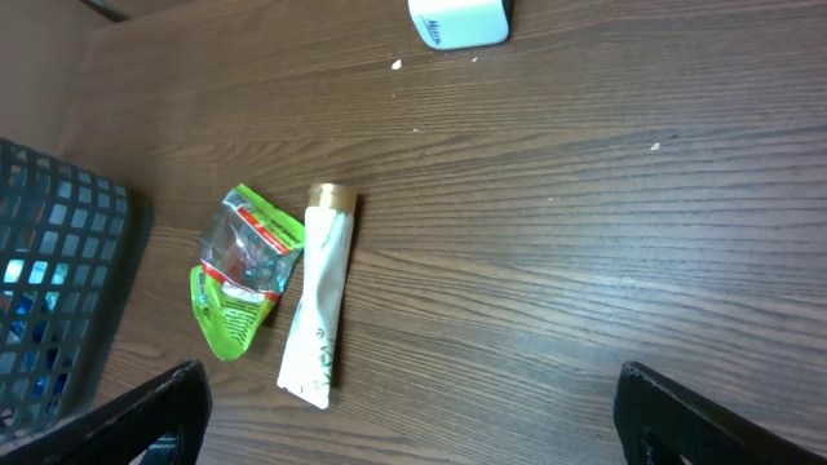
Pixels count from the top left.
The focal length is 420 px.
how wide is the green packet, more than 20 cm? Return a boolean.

False

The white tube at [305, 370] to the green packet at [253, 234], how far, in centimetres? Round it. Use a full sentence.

The distance of the white tube at [305, 370] from the green packet at [253, 234] is about 16 cm.

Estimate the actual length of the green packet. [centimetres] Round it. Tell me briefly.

At its longest, the green packet measures roughly 15 cm.

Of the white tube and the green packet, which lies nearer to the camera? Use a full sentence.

Of the white tube and the green packet, the shallower in depth is the white tube.

